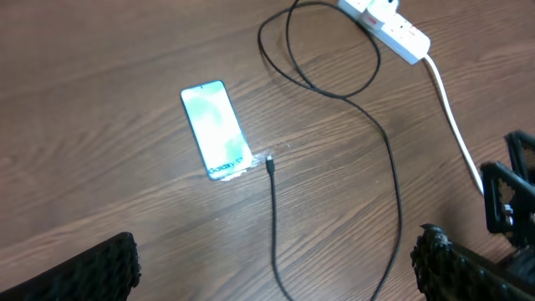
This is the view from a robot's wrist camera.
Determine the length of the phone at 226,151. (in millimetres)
about 157 millimetres

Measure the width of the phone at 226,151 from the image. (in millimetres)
about 73 millimetres

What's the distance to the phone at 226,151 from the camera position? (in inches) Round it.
about 17 inches

